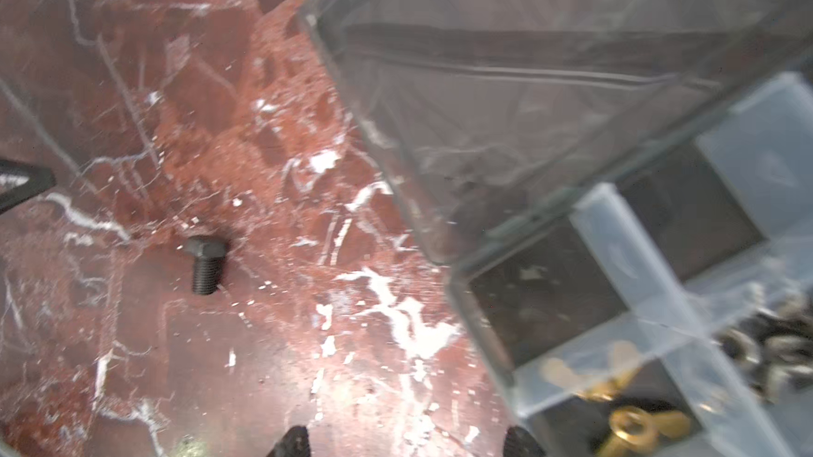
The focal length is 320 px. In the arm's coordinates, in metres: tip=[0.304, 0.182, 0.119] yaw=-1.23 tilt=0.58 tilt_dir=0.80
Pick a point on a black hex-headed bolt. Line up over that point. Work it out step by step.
Black hex-headed bolt: pixel (205, 247)
Spot straight below the gripper: (448, 355)
Error right in the image ≈ -0.170 m
Error up in the image ≈ 0.067 m
Image right, in the arm's axes = (cos(yaw), sin(yaw)) = (cos(-1.23), sin(-1.23)) = (0.334, -0.942)
Image up, in the arm's axes = (-sin(yaw), cos(yaw)) = (0.942, 0.334)
Move = error right × image right + error up × image up = -0.170 × (0.334, -0.942) + 0.067 × (0.942, 0.334) = (0.006, 0.183) m
New position = tip + move = (0.304, 0.182) + (0.006, 0.183) = (0.310, 0.365) m
Length of the move = √(0.006² + 0.183²) = 0.183 m
Lined up before moving (within 0.02 m)? 0.183 ≥ 0.02, so no
